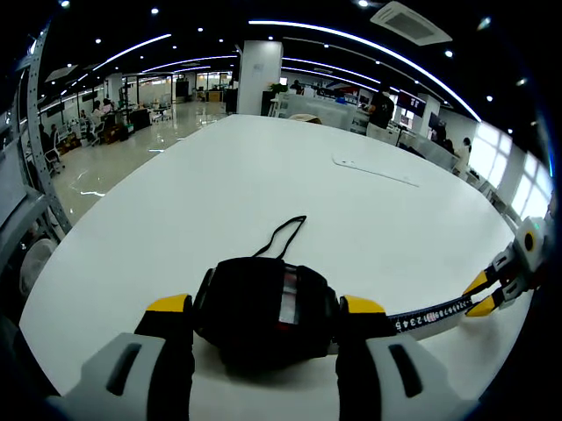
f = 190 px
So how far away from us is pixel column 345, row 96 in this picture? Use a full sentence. Pixel column 345, row 96 is at a depth of 4852 mm.
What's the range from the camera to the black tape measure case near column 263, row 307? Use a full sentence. The black tape measure case near column 263, row 307 lies at roughly 76 mm from the camera.
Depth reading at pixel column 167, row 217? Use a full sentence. Measured from the camera, pixel column 167, row 217 is 220 mm away.
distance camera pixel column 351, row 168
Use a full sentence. The photo places pixel column 351, row 168 at a depth of 440 mm.
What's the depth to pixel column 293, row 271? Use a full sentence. From where the picture was taken, pixel column 293, row 271 is about 93 mm away.
